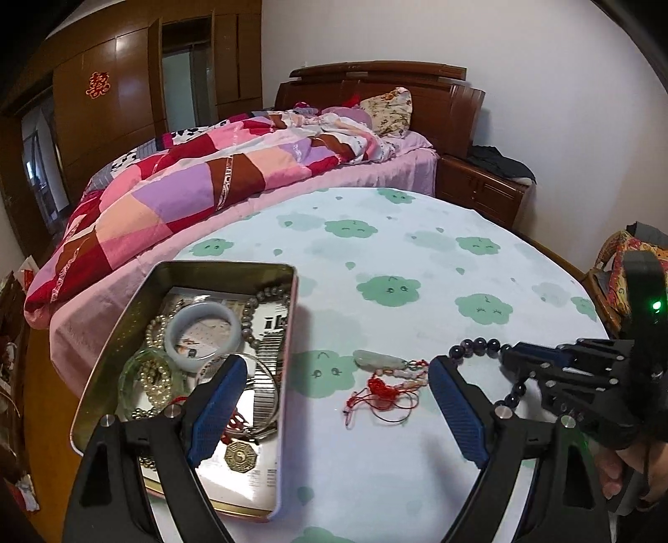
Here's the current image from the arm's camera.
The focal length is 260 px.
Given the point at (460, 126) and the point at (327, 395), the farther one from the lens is the point at (460, 126).
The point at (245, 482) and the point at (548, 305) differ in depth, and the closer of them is the point at (245, 482).
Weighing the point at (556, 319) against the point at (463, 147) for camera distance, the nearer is the point at (556, 319).
